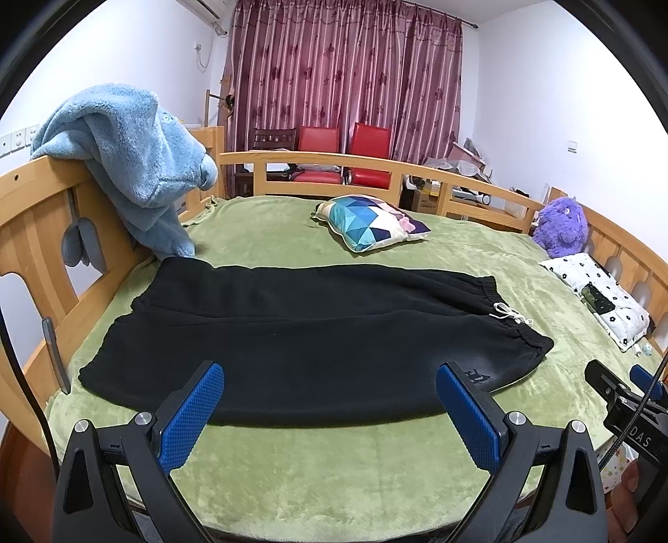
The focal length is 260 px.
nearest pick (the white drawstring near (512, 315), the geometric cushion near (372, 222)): white drawstring
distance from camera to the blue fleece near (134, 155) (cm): 34.3
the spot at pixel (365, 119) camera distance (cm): 201.3
